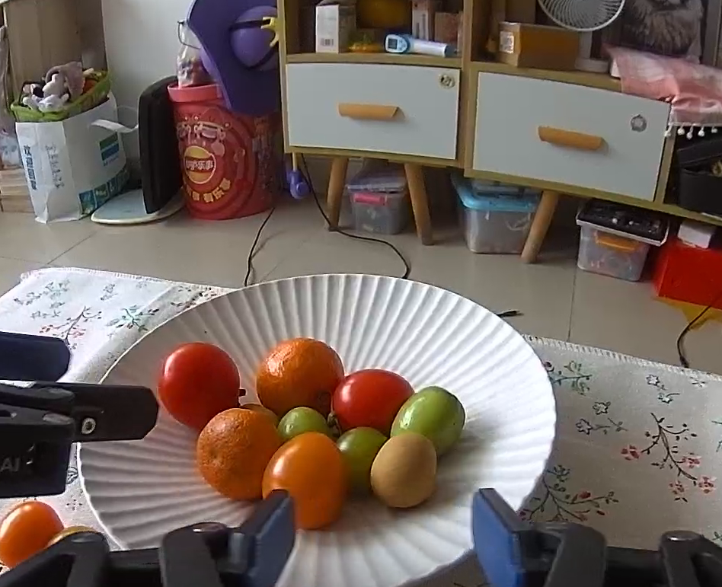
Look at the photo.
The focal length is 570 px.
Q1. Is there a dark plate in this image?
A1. no

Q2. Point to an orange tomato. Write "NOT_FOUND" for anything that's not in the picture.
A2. [27, 532]

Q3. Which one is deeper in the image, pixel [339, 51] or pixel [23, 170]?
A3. pixel [23, 170]

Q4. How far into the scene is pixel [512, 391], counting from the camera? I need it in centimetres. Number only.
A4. 24.0

